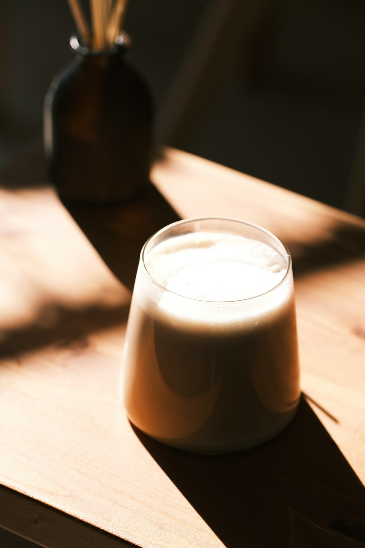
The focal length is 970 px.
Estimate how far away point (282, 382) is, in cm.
49.3
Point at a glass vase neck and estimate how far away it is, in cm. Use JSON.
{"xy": [104, 52], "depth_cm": 65.4}
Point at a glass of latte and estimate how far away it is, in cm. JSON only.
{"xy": [212, 337], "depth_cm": 46.4}
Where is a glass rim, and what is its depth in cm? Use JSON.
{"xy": [215, 219], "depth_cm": 51.4}
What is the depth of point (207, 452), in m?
0.50
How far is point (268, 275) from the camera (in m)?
0.48
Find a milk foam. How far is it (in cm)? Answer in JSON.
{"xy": [215, 266], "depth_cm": 48.7}
